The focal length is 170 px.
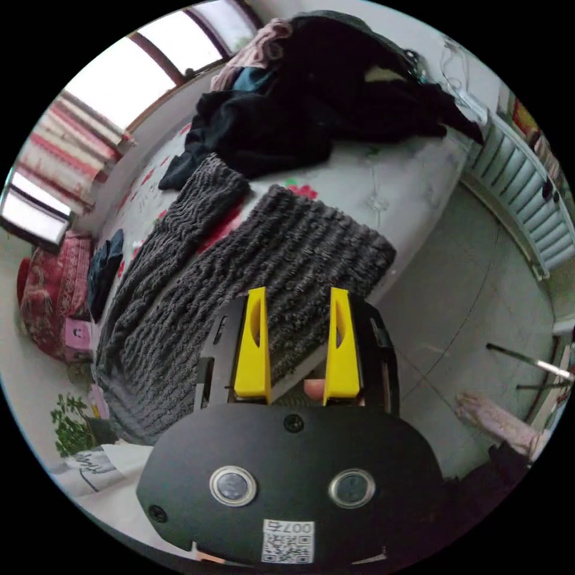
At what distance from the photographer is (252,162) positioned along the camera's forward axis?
1.118 feet

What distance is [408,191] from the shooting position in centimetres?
24.8

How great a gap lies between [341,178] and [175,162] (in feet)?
2.79

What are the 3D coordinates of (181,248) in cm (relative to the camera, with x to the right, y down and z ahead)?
(-27.1, -11.3, 36.0)

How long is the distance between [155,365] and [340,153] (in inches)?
27.53

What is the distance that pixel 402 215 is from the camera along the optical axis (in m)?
0.25

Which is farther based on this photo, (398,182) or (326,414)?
(398,182)

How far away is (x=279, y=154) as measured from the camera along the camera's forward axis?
324 mm

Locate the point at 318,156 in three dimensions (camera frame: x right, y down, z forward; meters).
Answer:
(0.067, -0.323, 0.314)

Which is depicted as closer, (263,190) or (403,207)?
(403,207)

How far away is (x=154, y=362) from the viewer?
1.082 ft

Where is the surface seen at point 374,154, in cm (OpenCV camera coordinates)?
(19.6, -32.7, 28.6)

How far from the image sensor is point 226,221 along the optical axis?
14.27 inches

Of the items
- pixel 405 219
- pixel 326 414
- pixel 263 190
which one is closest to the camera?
pixel 326 414

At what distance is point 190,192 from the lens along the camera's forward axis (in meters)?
0.39

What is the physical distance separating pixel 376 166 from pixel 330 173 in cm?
10.8

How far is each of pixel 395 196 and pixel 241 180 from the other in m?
0.34

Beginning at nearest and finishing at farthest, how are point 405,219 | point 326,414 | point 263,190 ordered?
point 326,414 → point 405,219 → point 263,190

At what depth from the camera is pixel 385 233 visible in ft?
0.82

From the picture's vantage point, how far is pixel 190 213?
1.211ft

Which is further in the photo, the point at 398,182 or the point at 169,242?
the point at 169,242

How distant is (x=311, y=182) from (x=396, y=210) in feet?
0.61

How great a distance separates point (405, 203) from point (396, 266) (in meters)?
0.13
